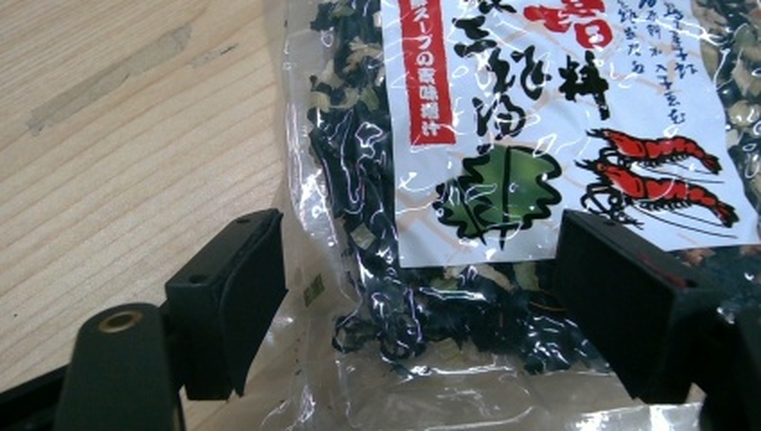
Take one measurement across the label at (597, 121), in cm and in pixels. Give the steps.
Actual span: about 9.9 cm
Edge pixels: (393, 135), (723, 113)
Apparent span = sqrt((723 - 393)^2 + (135 - 113)^2) = 331 px
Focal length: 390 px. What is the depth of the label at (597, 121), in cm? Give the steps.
Depth = focal length * actual span / apparent span = 390 * 9.9 / 331 = 11.7 cm
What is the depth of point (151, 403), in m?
0.046
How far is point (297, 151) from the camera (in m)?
0.122
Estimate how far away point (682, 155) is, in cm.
11.1
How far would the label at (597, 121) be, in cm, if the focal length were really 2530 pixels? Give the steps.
Depth = focal length * actual span / apparent span = 2530 * 9.9 / 331 = 75.7 cm
